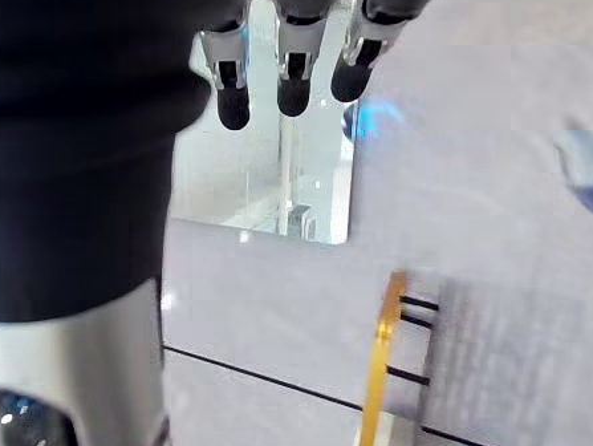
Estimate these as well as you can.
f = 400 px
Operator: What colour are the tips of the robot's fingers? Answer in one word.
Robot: Black
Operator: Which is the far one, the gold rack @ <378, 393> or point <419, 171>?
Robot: point <419, 171>
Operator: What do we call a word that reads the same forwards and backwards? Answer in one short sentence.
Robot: It is called a palindrome.
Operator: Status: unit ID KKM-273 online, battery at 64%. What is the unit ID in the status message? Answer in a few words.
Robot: The unit ID is KKM-273.
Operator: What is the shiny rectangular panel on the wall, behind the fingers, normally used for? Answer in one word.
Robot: Reflection
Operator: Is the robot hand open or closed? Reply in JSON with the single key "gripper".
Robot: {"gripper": "open"}
